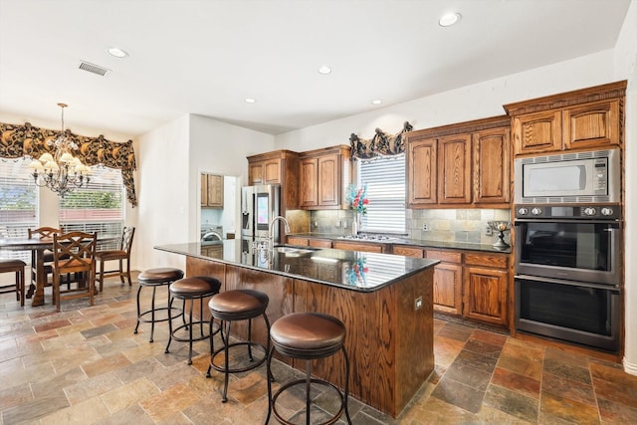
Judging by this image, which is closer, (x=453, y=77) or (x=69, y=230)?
(x=453, y=77)

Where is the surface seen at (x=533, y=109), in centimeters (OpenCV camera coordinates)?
(212, -101, 291)

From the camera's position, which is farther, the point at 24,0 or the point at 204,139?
the point at 204,139

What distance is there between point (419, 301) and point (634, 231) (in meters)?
1.91

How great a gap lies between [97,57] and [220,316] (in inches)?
120

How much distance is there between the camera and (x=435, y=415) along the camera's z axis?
188 centimetres

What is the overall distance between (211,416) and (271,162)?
414cm

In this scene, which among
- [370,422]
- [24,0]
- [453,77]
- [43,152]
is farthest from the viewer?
[43,152]

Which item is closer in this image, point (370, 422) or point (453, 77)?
point (370, 422)

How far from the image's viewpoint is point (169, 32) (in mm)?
2674

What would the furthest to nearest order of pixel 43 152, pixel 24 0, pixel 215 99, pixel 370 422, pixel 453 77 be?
pixel 43 152 → pixel 215 99 → pixel 453 77 → pixel 24 0 → pixel 370 422

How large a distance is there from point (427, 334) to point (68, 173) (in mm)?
6016

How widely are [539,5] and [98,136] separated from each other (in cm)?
713

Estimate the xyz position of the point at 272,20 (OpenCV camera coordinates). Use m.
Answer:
(-0.40, -1.64, 2.52)

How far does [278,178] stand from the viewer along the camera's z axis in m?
5.28

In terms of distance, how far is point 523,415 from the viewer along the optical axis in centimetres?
188

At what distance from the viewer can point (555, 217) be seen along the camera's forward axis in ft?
9.18

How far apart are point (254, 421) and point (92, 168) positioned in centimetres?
621

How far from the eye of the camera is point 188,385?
2.20 metres

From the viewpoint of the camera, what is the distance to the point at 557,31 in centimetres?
267

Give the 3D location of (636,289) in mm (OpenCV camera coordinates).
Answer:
(2573, 620, 2391)

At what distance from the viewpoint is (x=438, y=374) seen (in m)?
2.36

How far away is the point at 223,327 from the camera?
10.3 ft
